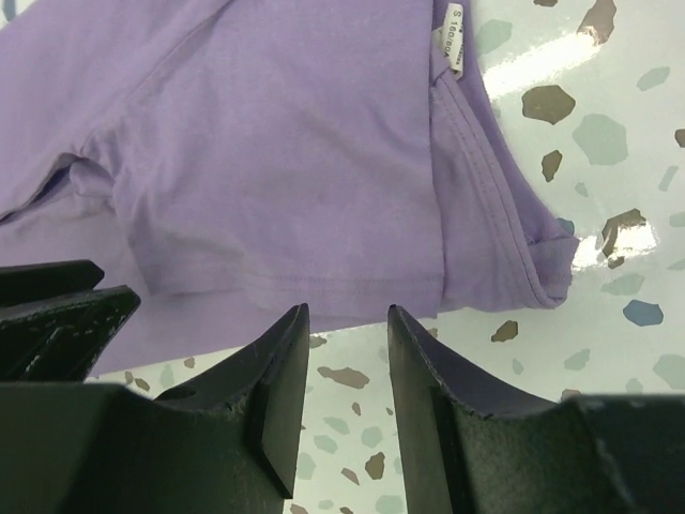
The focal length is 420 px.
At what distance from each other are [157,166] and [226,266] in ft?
0.237

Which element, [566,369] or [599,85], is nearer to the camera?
[599,85]

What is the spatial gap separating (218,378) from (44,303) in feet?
0.471

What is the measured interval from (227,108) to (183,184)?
53 mm

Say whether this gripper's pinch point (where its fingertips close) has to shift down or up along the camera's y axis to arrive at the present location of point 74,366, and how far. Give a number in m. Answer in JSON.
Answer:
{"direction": "down", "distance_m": 0.029}

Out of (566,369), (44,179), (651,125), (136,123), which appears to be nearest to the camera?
(651,125)

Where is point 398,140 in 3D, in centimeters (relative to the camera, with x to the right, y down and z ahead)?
(2.2, -5.7, 19.6)

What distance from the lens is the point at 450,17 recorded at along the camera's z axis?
0.179 metres

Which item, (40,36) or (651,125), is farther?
(40,36)

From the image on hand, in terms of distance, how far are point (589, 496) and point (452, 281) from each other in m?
0.182

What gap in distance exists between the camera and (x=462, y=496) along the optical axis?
0.199 feet

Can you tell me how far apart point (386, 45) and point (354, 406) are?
19.3 centimetres

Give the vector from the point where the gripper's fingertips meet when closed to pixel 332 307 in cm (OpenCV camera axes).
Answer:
(-0.9, 0.7, 8.7)

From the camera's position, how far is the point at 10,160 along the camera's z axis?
29.1 cm

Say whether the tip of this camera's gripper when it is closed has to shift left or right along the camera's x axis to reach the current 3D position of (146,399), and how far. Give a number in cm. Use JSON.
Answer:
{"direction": "left", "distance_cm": 1.8}

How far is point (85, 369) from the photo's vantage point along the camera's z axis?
19.4 cm

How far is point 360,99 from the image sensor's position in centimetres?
20.2

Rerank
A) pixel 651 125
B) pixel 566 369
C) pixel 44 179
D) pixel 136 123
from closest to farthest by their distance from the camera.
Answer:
1. pixel 651 125
2. pixel 566 369
3. pixel 136 123
4. pixel 44 179

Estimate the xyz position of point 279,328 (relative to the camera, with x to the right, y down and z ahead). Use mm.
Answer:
(-20, 18, 117)

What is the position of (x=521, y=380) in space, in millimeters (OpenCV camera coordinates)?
(87, 59, 213)

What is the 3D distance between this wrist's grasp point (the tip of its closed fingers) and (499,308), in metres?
0.084

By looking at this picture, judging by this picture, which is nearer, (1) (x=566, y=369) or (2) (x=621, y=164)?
(2) (x=621, y=164)

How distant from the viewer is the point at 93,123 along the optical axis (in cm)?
25.3

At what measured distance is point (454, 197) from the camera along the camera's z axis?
20.1cm

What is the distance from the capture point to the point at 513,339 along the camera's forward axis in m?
0.210

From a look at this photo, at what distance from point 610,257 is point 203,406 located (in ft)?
0.614

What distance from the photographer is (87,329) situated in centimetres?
19.2
